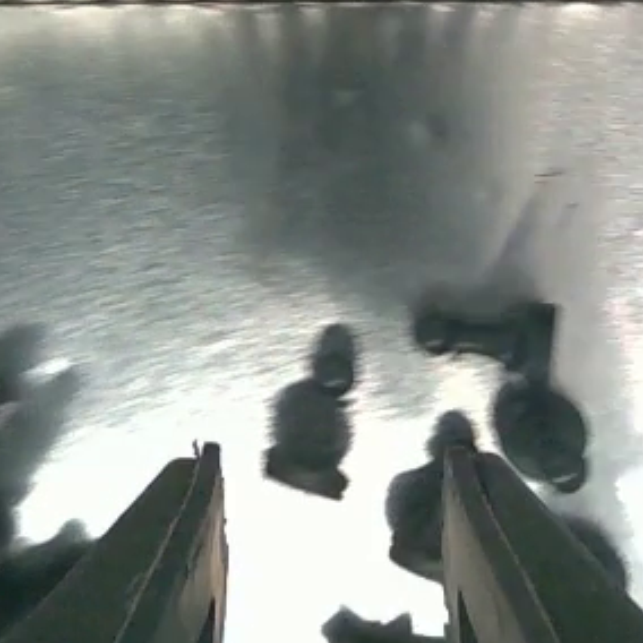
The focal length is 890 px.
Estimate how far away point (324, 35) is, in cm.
15.6
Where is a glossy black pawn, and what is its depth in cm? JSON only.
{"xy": [539, 429], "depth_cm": 14.6}
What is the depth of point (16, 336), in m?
0.159
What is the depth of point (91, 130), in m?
0.158
